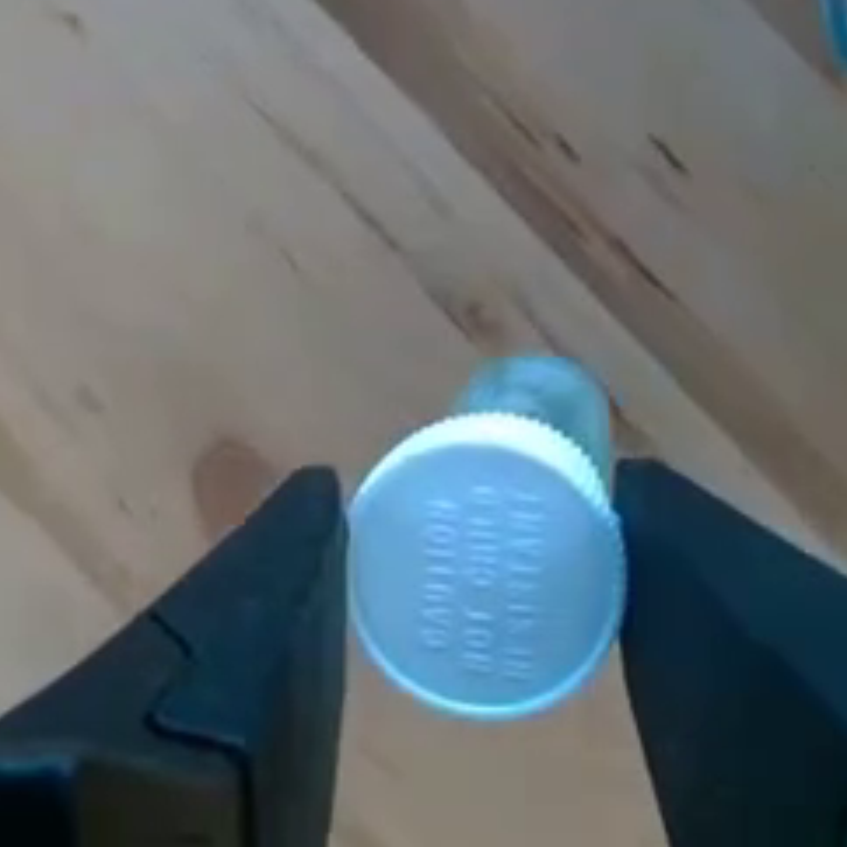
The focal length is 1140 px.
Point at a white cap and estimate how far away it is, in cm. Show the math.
Location: (484, 530)
Opposite edges: (488, 414), (488, 719)
Apparent size = 719 - 414 = 305 px
Real size ~ 2.7 cm
Depth = focal length * real size / apparent size = 1140 * 2.7 / 305 = 10.1 cm
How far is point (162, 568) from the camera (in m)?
0.191
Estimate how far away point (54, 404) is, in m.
0.192
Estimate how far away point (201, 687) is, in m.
0.063
